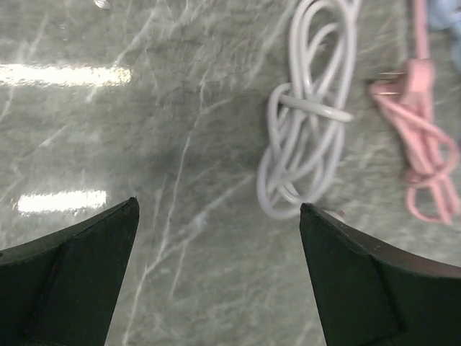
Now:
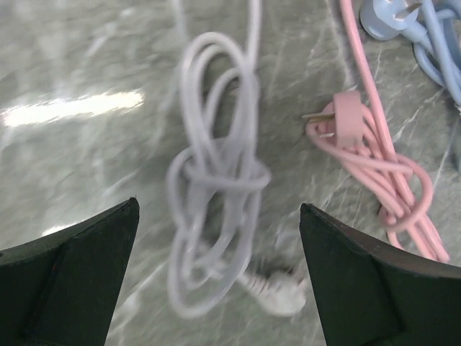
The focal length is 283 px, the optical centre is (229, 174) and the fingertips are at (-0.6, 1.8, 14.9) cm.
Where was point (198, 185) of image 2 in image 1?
[294, 110]
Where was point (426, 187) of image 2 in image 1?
[452, 152]
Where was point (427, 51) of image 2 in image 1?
out of view
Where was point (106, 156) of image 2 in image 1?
[211, 77]
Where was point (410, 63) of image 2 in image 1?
[448, 54]
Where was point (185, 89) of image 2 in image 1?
[295, 30]
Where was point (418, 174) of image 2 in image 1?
[447, 143]
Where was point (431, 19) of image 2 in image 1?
out of view
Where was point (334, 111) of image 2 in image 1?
[407, 72]
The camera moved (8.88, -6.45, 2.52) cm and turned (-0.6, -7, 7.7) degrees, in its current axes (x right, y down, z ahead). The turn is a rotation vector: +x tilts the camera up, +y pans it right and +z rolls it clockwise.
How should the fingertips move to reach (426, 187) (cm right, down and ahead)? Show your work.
In image 1: (452, 152)
Lens distortion: small
With the camera's turn undone = (452, 152) rotated by (0.6, 7, -7.7) degrees = (509, 111)
Shift in x = 509 - 426 = 83 px
Pixels from centre = 509 - 229 = 280 px
Depth = (focal length × move right - pixels from centre × move ahead) / shift = (283 × 8.88 - 280 × 2.52) / 83 = (2513.04 - 705.6) / 83 = 1807.44 / 83 = 21.8 cm
Right of the camera ≈ 15.5 cm
Down from the camera ≈ 0.9 cm
Offset = (right, down, depth) - fingertips = (15.5, 0.9, 21.8) - (-0.6, 1.8, 14.9) = (16.1, -0.9, 6.9) cm
Between the fingers? no
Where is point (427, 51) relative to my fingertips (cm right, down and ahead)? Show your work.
In image 1: out of view, so can't triangulate
Estimated depth ≈ 22.6 cm
Right of the camera ≈ 16.1 cm
Down from the camera ≈ -10.0 cm
Offset = (right, down, depth) - fingertips = (16.1, -10.0, 22.6) - (-0.6, 1.8, 14.9) = (16.7, -11.8, 7.7) cm
Between the fingers? no
